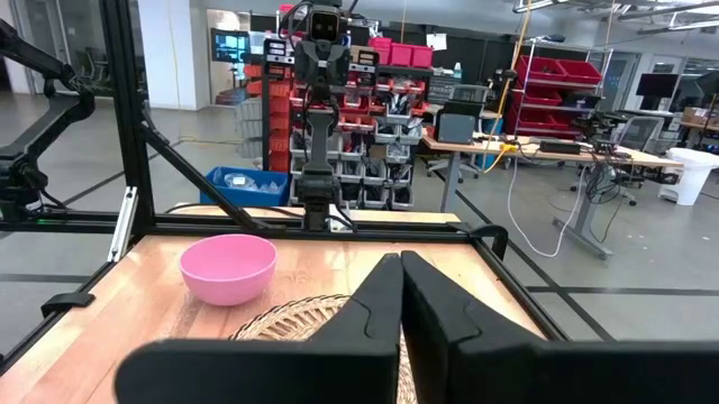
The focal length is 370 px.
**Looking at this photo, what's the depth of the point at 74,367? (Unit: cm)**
around 44.1cm

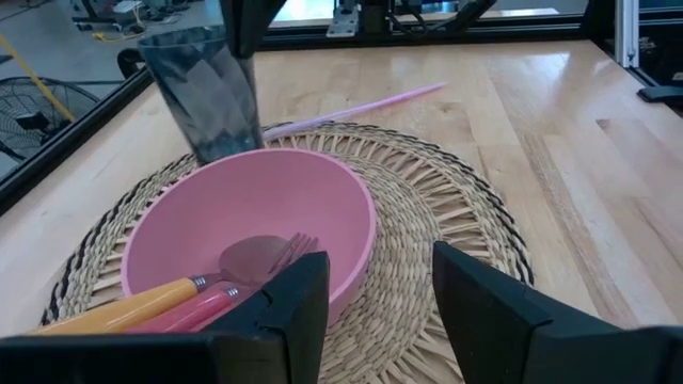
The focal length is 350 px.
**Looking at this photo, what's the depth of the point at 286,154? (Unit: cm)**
around 25.3cm

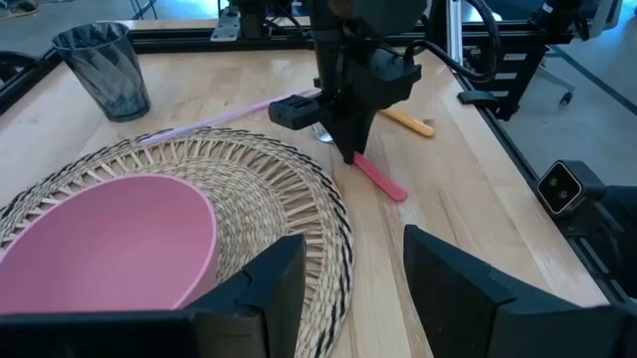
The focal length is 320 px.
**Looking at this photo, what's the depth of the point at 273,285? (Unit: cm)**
around 6.7cm

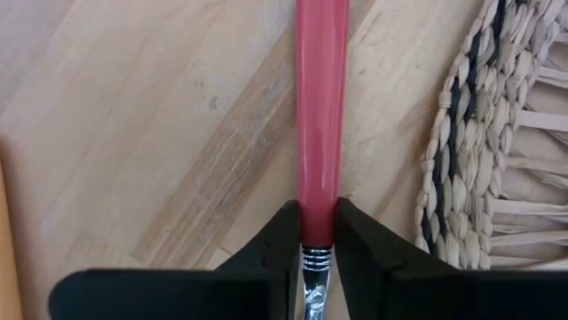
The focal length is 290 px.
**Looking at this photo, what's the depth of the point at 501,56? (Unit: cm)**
around 10.5cm

